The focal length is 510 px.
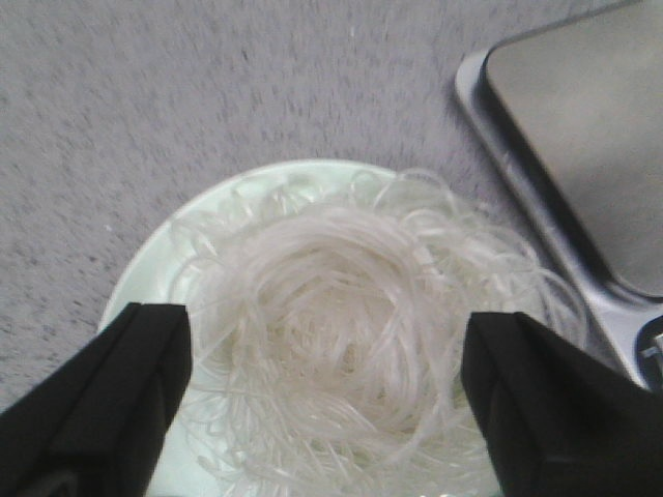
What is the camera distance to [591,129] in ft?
0.767

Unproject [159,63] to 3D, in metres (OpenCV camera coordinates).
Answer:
(-0.098, -0.092, 0.290)

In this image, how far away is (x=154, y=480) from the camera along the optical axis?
0.643 feet

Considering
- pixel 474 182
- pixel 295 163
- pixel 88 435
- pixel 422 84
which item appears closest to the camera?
pixel 88 435

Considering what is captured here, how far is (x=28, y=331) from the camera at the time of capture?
0.756 feet

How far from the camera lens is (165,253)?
225 mm

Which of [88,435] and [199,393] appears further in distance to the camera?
[199,393]

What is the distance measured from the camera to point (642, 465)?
0.063 metres

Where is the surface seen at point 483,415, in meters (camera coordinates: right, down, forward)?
(0.028, 0.035, 0.094)

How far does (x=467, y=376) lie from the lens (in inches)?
4.09

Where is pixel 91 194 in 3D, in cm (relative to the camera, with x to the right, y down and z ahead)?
(-12.1, -1.6, 25.7)

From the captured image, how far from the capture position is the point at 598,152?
0.751ft

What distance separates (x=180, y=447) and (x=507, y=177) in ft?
0.609

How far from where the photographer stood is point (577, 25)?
258 millimetres

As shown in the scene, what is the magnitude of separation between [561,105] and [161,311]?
21.0 cm

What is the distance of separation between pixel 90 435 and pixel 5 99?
0.897ft

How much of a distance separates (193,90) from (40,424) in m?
0.238

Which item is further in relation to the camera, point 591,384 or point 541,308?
point 541,308

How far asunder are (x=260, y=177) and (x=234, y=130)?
1.93 inches

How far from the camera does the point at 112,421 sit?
0.233 ft

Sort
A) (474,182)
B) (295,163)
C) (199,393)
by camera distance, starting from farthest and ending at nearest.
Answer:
(474,182)
(295,163)
(199,393)

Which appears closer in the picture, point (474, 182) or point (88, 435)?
point (88, 435)

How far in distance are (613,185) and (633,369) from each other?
0.077 m
